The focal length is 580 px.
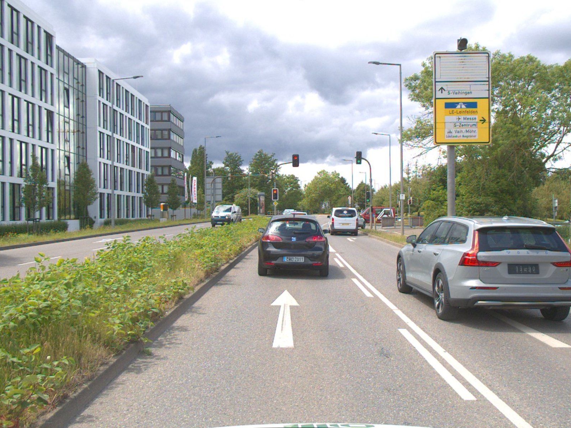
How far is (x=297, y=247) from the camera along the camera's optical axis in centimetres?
1312

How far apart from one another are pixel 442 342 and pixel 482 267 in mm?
1164

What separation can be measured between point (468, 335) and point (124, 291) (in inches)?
176

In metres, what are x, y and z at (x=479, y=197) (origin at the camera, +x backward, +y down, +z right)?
(-38.14, -1.08, 12.94)

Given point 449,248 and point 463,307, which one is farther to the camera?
point 449,248

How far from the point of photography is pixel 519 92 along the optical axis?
133ft

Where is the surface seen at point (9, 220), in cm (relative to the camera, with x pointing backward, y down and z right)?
(-4750, 50, -2246)

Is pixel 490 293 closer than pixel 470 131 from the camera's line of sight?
Yes

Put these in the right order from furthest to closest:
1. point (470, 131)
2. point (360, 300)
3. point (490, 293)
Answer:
point (470, 131)
point (360, 300)
point (490, 293)

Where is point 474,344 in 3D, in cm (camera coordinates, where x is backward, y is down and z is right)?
(-677, 147, 223)

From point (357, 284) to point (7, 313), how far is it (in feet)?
28.4

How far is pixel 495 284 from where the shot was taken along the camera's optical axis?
23.9 feet

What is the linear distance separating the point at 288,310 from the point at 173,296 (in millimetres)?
2155

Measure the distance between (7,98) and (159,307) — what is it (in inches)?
1826

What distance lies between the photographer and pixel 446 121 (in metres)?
22.6

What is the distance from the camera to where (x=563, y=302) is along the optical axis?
7196 mm

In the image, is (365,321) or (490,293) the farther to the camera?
(365,321)

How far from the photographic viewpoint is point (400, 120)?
34.1 meters

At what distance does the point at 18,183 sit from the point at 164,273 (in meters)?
44.3

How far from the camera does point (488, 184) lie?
127 feet

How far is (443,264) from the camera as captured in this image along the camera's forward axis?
27.7 ft

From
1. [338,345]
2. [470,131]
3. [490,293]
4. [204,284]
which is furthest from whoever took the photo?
[470,131]

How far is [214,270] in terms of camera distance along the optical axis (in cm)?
1289
